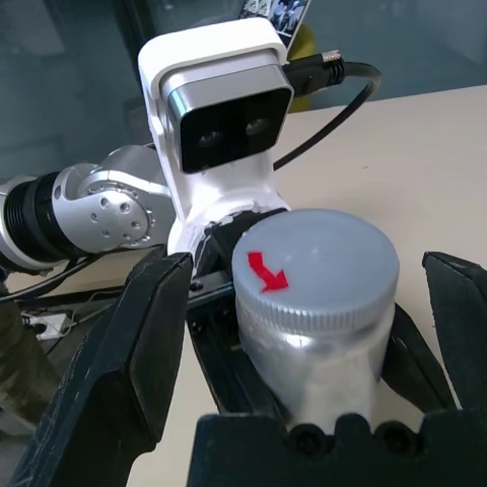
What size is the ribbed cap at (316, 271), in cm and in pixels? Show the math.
Real size ≈ 4.8 cm
Opposite edges: (234, 276), (398, 268)
Size in pixels = √((398 - 234)² + (276 - 268)²) = 164 px
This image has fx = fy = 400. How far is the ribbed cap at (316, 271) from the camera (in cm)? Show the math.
Depth = focal length · real size / size in pixels = 400 · 4.8 / 164 = 11.7 cm
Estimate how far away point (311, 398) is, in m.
0.131
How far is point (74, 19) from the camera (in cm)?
109.6
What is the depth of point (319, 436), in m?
0.060
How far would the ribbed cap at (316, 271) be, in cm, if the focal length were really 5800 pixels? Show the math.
Depth = focal length · real size / size in pixels = 5800 · 4.8 / 164 = 169.8 cm
